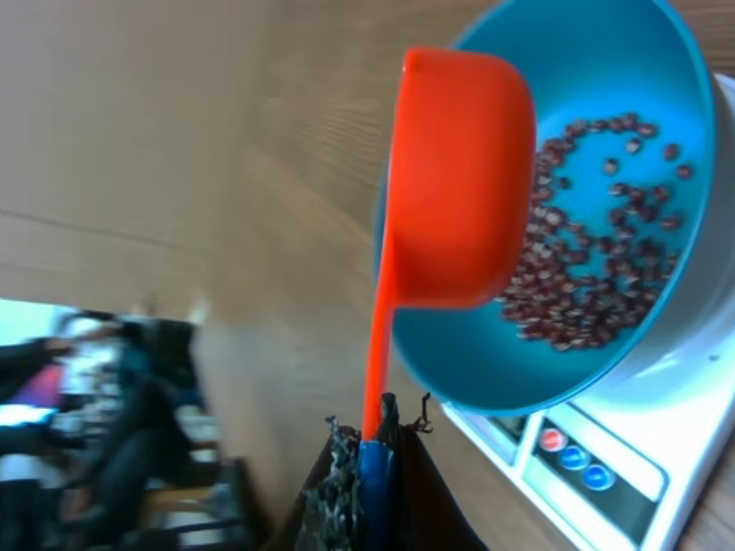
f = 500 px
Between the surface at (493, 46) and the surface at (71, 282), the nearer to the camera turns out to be the surface at (493, 46).
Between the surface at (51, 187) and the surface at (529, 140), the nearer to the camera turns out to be the surface at (529, 140).
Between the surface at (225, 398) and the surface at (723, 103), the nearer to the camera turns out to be the surface at (723, 103).
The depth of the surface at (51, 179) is 790 mm.
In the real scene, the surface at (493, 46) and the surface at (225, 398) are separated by 688 mm, point to point.
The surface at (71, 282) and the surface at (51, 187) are 161 mm apart.
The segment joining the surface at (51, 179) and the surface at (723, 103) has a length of 890 mm.
